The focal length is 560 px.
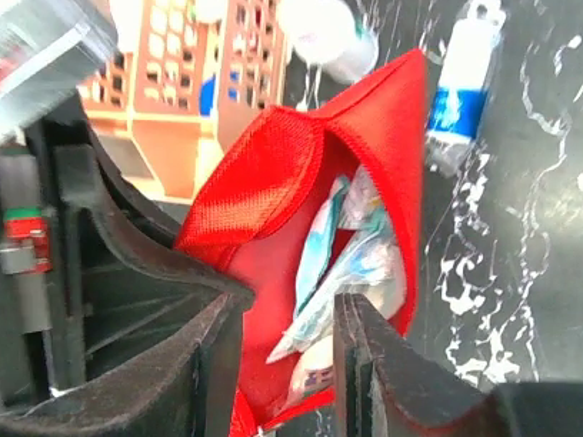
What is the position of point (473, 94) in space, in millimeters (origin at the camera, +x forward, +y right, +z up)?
(385, 126, 85)

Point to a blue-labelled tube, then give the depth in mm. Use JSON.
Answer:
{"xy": [459, 106], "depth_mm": 386}

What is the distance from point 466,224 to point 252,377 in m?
0.220

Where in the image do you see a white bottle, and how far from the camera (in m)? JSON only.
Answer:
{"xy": [325, 20], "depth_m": 0.370}

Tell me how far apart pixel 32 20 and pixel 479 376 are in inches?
14.75

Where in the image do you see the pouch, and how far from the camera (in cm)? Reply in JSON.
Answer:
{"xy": [272, 192], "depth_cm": 20.5}

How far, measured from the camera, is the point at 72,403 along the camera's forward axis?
0.076 meters

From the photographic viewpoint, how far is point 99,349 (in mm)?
206

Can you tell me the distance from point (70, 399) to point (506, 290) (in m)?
0.365

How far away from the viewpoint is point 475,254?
40.3 cm

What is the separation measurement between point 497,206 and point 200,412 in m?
0.345

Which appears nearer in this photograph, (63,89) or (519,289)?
(63,89)

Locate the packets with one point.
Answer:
(343, 263)

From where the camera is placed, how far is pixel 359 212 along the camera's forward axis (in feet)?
0.771

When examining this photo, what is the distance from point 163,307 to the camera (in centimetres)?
21.3

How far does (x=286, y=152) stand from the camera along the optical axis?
0.654 feet

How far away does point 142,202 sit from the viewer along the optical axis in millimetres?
207

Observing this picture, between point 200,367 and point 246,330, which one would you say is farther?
point 246,330

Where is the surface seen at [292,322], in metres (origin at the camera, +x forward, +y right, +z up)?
(0.262, 0.001, -0.049)

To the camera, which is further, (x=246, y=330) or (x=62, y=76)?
(x=246, y=330)

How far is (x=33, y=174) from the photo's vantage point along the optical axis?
14.8cm
